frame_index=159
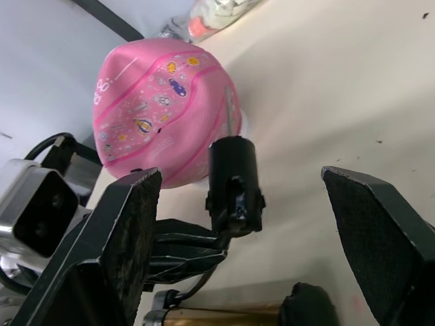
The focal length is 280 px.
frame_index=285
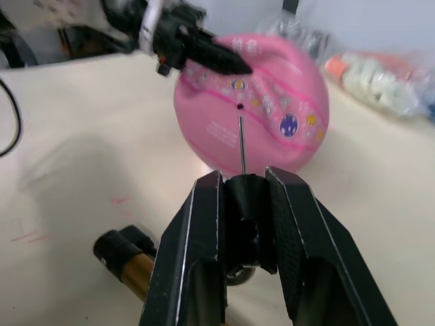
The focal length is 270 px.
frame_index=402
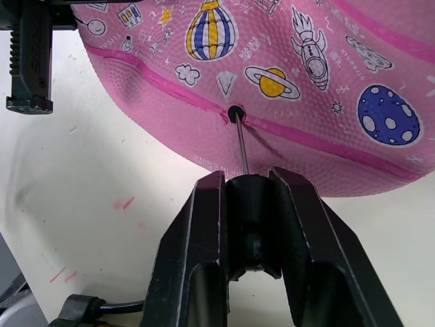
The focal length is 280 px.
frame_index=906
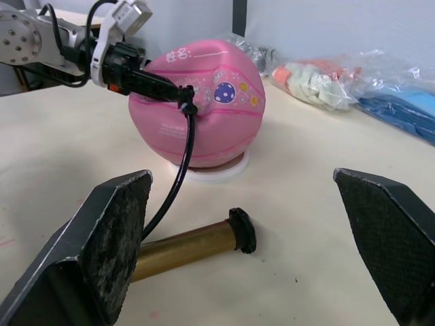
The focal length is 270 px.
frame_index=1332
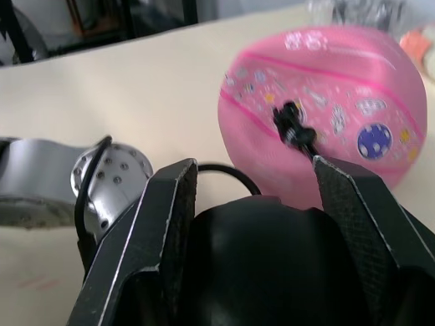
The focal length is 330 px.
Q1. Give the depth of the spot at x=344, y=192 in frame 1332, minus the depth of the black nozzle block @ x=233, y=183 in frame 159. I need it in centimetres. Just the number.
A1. -3.1

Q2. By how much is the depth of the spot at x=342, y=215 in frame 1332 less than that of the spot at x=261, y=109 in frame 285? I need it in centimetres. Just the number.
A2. 18.1

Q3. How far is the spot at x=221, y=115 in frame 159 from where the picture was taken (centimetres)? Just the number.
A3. 27.0

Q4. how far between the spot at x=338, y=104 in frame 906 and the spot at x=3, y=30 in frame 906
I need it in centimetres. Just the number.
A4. 52.1

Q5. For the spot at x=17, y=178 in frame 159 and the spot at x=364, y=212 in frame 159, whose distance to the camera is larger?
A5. spot at x=17, y=178 in frame 159

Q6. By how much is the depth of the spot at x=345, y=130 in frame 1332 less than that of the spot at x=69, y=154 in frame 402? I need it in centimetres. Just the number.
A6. 4.4

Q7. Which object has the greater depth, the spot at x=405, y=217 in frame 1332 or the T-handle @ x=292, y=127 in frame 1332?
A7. T-handle @ x=292, y=127 in frame 1332

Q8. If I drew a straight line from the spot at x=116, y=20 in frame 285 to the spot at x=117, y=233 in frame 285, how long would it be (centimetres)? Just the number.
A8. 21.1

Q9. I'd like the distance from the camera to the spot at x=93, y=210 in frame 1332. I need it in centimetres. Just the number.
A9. 21.5

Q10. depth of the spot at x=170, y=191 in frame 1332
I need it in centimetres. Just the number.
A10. 7.3

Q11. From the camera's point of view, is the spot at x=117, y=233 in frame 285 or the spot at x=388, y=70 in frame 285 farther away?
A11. spot at x=388, y=70 in frame 285

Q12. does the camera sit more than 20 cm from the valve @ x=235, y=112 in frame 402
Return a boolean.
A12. false

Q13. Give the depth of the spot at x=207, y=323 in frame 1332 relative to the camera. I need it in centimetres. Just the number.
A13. 6.4

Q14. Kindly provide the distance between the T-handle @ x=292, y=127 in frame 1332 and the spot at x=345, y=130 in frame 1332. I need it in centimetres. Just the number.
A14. 3.7

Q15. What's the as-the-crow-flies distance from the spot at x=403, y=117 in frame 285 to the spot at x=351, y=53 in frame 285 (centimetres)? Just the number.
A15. 19.3

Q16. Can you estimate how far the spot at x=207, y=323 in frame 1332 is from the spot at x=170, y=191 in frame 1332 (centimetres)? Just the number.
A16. 2.8

